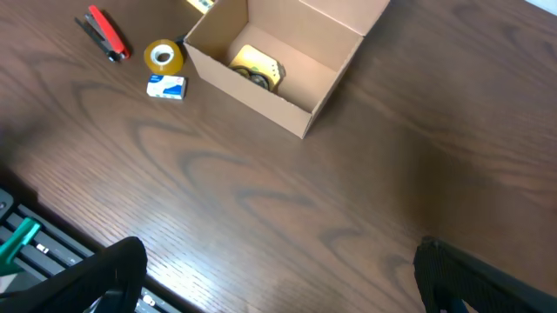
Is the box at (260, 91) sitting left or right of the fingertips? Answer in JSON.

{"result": "left"}

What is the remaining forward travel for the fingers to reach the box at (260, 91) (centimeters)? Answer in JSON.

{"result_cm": 28.9}

